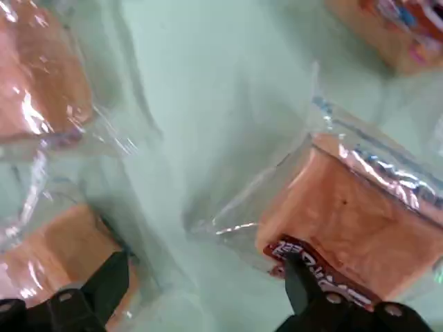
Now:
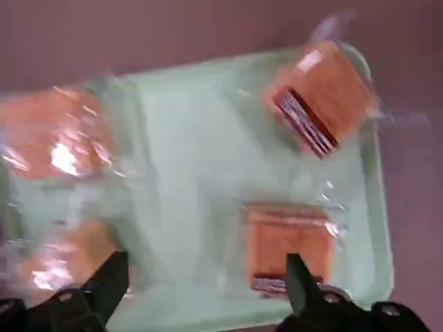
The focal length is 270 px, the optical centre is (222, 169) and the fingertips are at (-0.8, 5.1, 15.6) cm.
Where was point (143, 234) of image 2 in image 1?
[142, 215]
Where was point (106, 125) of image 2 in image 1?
[68, 52]
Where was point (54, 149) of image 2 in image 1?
out of view
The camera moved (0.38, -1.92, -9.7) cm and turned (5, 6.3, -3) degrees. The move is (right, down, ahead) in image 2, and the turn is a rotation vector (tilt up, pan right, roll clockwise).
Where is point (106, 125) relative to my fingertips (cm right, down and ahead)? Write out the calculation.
Match in image 1: (68, 52)
Lens distortion: small
Without the rotation = (68, 52) rotated by (-5, -6.3, 3) degrees = (39, 63)
Shift in x = 39 − 106 = -67 px
Pixels from centre = 39 − 222 = -183 px
Depth = (focal length × move right − pixels from centre × move ahead) / shift = (270 × 0.38 − (-183) × (-9.7)) / (-67) = (102.6 − 1775.1) / (-67) = -1672.5 / (-67) = 25.0 cm
Right of the camera ≈ -10.9 cm
Down from the camera ≈ -4.2 cm
From the fingertips = (right, down, depth) − fingertips = (-10.9, -4.2, 25.0) − (-0.8, 5.1, 15.6) = (-10.1, -9.3, 9.4) cm
Is that point where the fingertips would close? no
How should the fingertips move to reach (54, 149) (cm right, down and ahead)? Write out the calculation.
Match in image 1: out of view, so can't triangulate
Estimated depth ≈ 22.5 cm
Right of the camera ≈ -14.2 cm
Down from the camera ≈ -1.8 cm
From the fingertips = (right, down, depth) − fingertips = (-14.2, -1.8, 22.5) − (-0.8, 5.1, 15.6) = (-13.4, -6.9, 6.9) cm
Is that point where the fingertips would close? no
